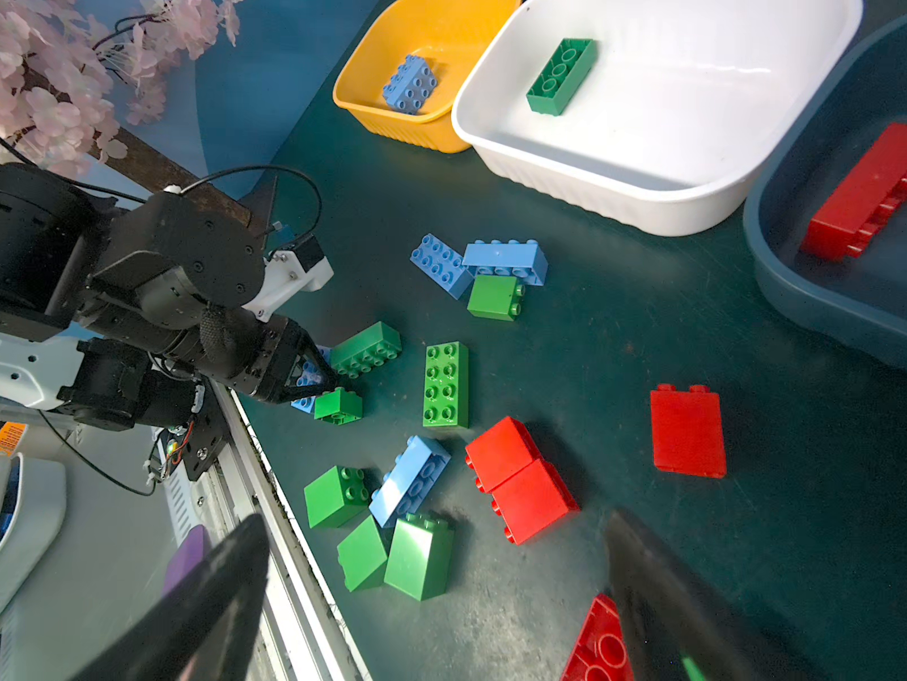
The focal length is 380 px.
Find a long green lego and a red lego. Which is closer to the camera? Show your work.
Long green lego: at (445, 410), depth ~ 29.7 cm
Red lego: at (687, 429), depth ~ 20.4 cm
Compare the depths: 20.4 < 29.7
Closer to the camera: red lego
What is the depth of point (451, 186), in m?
0.414
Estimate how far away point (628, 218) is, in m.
0.276
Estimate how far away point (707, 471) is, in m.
0.194
